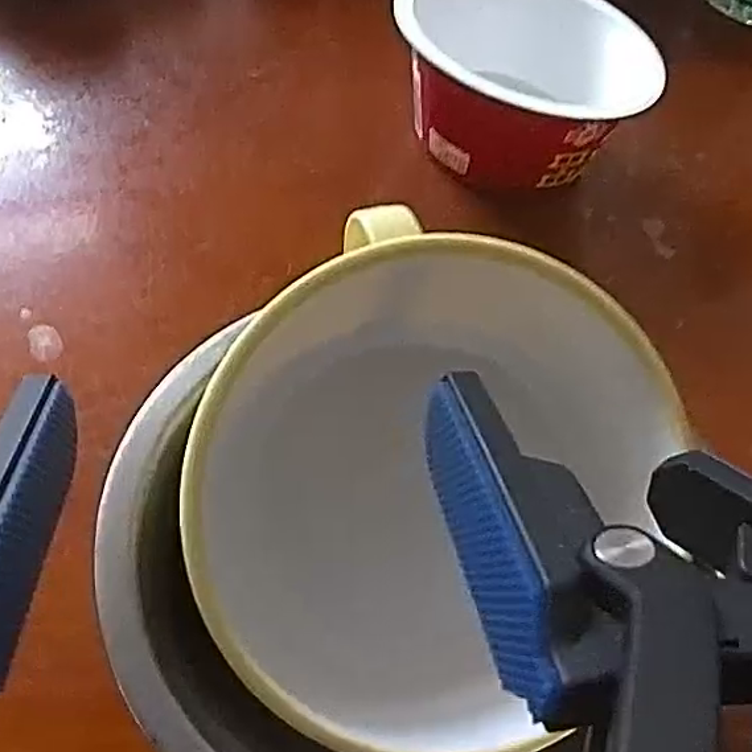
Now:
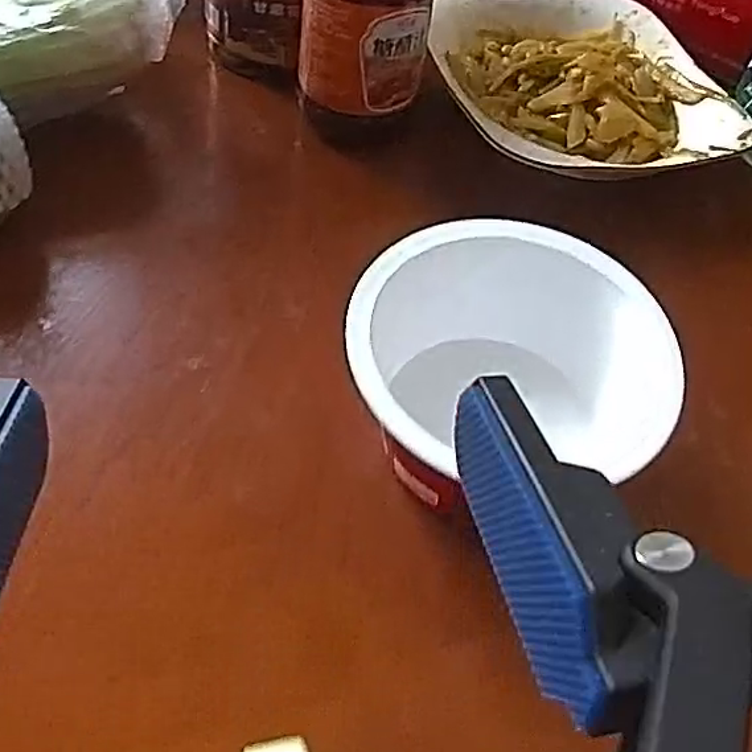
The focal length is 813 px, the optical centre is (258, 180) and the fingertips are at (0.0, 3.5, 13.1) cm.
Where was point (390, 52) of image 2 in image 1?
out of view
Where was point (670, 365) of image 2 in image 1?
[653, 72]
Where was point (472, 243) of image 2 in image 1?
out of view
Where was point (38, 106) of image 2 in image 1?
out of view
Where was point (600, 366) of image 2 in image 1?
[595, 76]
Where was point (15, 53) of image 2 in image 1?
out of view
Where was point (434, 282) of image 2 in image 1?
[459, 4]
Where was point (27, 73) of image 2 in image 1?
out of view
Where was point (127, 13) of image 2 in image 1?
out of view
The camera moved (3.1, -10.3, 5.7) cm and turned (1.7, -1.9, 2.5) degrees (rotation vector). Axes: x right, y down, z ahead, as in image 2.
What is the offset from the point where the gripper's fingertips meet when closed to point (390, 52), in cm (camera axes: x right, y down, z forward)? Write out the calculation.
In image 1: out of view, so can't triangulate
Depth ≈ 35.9 cm
Right of the camera ≈ 5.9 cm
Down from the camera ≈ -5.8 cm
Offset = (right, down, depth) − fingertips = (5.9, -5.8, 35.9) − (0.0, 3.5, 13.1) = (5.9, -9.3, 22.8) cm
Between the fingers? no
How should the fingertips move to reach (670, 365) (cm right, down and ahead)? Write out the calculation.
In image 1: (653, 72)
Lens distortion: too large to triangulate
Depth ≈ 22.8 cm
Right of the camera ≈ 13.0 cm
Down from the camera ≈ 5.8 cm
Offset = (right, down, depth) − fingertips = (13.0, 5.8, 22.8) − (0.0, 3.5, 13.1) = (13.0, 2.3, 9.7) cm
Between the fingers? no
